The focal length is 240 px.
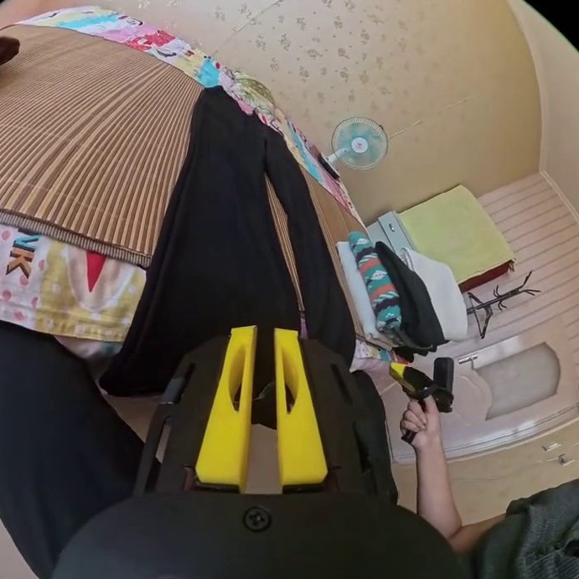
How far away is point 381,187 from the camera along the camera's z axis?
8.846 ft

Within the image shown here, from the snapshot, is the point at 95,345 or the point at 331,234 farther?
the point at 331,234

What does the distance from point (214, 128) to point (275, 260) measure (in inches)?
20.55

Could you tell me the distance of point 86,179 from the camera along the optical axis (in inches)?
10.01

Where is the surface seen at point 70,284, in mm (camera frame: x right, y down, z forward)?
(-260, -20, 209)

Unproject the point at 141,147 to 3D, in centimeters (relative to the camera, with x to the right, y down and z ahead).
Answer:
(-28.4, -30.2, 37.8)

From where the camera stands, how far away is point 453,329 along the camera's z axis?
103.7cm

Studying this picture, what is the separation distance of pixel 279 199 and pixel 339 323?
45.8cm

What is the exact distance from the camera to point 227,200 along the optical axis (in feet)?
1.648

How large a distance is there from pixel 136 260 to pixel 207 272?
4.54 inches

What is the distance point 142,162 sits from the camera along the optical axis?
0.367m

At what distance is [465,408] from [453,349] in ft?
2.526

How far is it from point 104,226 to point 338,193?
5.610 feet

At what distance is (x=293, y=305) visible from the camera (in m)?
0.520

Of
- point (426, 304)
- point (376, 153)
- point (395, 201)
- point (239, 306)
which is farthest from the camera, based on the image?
point (395, 201)

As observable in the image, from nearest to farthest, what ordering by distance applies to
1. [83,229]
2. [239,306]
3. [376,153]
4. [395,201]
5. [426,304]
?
[83,229], [239,306], [426,304], [376,153], [395,201]

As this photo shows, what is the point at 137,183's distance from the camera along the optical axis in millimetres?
335

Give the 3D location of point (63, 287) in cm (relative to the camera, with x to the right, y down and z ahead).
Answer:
(-26.5, -1.7, 20.1)

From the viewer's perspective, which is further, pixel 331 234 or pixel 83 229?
pixel 331 234

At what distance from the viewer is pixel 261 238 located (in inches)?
21.43

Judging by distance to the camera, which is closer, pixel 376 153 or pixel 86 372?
pixel 86 372

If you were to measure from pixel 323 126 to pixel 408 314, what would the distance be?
1966 millimetres

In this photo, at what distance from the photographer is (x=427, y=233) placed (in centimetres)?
280.0
